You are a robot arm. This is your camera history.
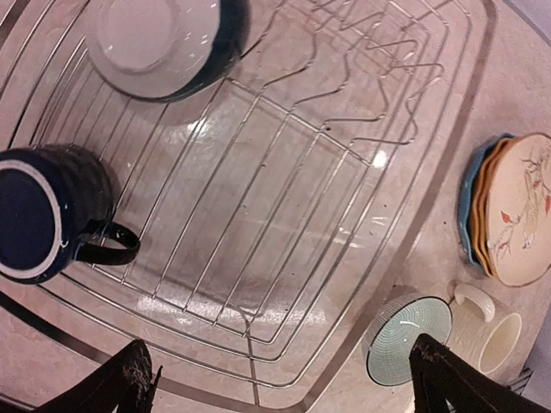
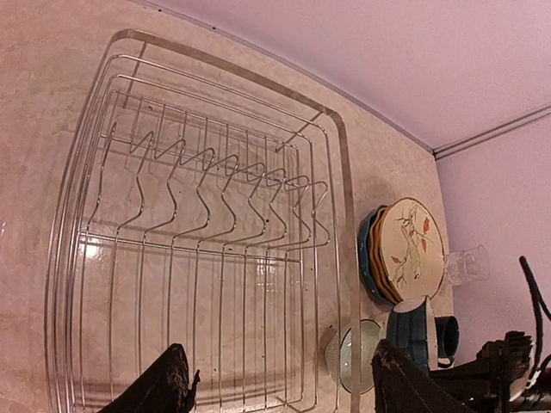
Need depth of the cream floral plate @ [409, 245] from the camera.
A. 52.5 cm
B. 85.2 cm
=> A.
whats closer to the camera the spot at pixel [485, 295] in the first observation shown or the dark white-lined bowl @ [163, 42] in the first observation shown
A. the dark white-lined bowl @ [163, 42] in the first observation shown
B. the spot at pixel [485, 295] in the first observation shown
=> A.
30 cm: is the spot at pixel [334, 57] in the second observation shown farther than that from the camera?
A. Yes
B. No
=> A.
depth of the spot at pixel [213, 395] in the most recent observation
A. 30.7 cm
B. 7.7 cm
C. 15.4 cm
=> A.
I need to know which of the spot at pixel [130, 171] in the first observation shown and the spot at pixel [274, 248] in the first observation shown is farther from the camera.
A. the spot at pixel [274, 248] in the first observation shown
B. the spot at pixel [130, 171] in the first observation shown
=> A.
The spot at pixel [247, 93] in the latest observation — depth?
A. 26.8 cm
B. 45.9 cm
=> B.
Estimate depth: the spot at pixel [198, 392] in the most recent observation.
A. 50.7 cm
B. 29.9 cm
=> B.
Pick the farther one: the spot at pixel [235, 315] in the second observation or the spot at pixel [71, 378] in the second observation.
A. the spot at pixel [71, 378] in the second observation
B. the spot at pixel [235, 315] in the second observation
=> B.
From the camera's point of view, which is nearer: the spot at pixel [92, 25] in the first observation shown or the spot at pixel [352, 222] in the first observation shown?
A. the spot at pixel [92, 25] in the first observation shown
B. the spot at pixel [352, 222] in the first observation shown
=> A.
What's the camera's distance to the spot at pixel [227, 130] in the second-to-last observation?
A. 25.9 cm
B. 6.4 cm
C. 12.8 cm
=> A.
